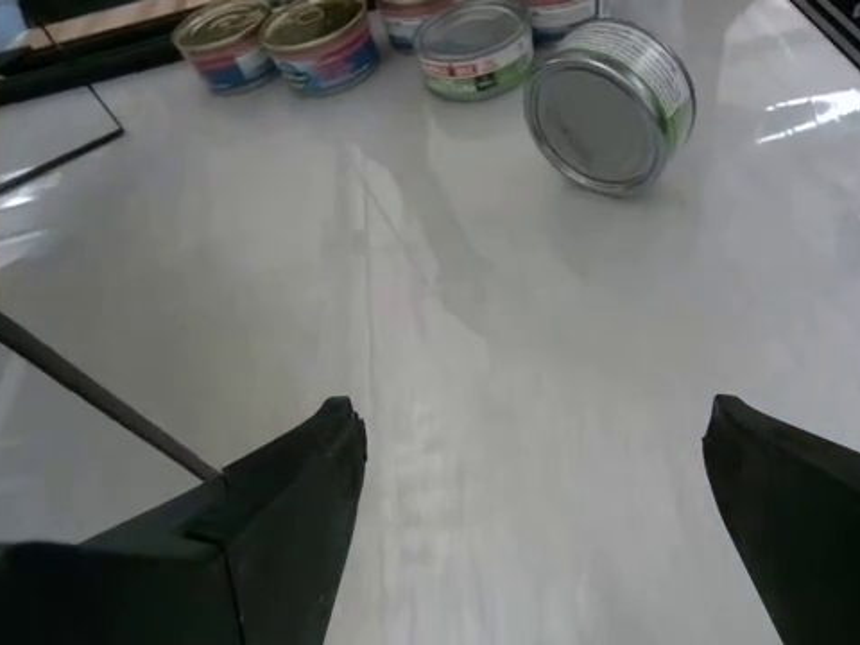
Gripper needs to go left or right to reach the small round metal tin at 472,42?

left

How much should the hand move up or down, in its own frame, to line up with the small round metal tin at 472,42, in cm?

up by 10.6

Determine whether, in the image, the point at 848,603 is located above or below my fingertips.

below

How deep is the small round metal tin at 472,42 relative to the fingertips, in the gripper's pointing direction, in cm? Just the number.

35.0

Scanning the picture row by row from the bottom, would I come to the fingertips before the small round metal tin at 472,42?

yes

